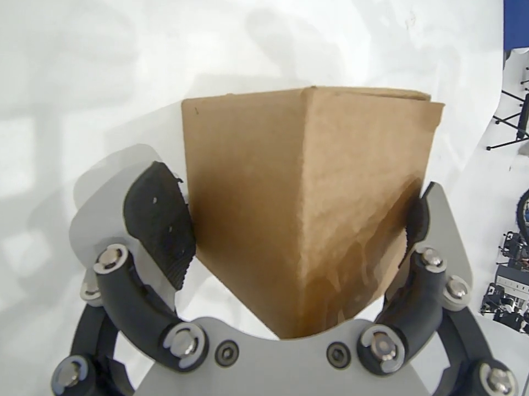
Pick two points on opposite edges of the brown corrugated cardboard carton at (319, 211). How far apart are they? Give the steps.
Physical size ≈ 9.2 cm
Edge pixels: (193, 220), (408, 205)
Size in pixels = √((408 - 193)² + (220 - 205)²) = 216 px
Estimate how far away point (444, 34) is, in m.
0.306
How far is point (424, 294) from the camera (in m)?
0.069
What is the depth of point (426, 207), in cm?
9.7
